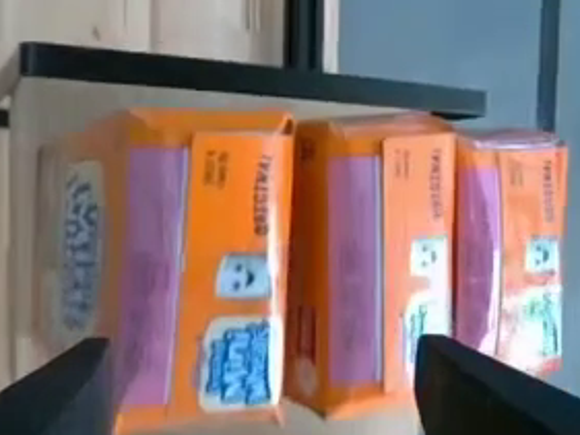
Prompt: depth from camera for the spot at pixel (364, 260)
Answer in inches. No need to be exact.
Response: 6

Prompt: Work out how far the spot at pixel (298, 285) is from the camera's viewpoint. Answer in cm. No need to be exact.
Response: 16

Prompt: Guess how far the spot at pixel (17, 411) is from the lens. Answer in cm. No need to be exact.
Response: 7

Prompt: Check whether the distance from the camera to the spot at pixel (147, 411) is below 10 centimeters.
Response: no

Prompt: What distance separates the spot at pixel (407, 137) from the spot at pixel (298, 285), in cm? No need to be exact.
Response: 5

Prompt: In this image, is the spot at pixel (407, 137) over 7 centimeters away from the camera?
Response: yes

